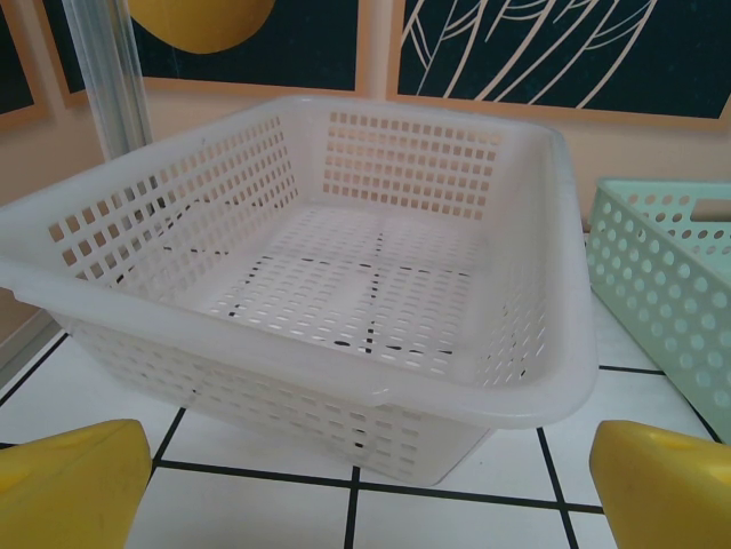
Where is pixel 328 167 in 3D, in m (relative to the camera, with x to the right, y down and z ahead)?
(-0.035, -0.111, 0.459)

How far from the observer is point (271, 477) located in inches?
8.46

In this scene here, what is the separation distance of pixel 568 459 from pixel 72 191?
0.30 metres

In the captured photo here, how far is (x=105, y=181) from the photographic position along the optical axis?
0.26 m

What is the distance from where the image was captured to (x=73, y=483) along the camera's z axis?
0.239 ft

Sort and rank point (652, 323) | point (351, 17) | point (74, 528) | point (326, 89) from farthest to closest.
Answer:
1. point (326, 89)
2. point (351, 17)
3. point (652, 323)
4. point (74, 528)

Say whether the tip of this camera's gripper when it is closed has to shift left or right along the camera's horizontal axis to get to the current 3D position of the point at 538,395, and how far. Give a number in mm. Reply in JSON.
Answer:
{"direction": "right", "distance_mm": 52}

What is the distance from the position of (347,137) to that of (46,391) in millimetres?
321

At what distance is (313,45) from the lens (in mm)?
424

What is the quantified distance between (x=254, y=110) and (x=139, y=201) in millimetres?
150

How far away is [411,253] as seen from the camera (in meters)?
0.39

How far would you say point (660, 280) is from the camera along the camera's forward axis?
290 millimetres

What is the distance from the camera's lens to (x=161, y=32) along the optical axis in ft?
1.41

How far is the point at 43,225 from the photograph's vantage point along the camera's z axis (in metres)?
0.22

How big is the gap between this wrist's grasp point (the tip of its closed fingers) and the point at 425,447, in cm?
9.6

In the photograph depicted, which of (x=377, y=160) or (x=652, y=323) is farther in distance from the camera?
(x=377, y=160)

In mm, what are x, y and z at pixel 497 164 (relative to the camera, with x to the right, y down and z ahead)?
(114, -96, 382)

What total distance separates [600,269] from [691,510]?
322 mm

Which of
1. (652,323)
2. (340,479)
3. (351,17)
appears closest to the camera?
(340,479)

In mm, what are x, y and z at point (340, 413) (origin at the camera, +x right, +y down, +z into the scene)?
(-9, 55, 183)

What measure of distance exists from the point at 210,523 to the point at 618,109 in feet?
1.55

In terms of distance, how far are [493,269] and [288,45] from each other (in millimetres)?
283

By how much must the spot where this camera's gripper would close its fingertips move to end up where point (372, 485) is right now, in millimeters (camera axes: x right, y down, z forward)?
(3, 65, 121)

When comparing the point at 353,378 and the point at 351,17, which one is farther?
the point at 351,17

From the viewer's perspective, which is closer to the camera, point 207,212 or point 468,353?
point 468,353

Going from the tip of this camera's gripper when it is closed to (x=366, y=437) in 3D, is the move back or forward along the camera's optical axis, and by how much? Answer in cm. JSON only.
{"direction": "forward", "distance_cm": 10.0}

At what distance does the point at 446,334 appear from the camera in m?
0.31
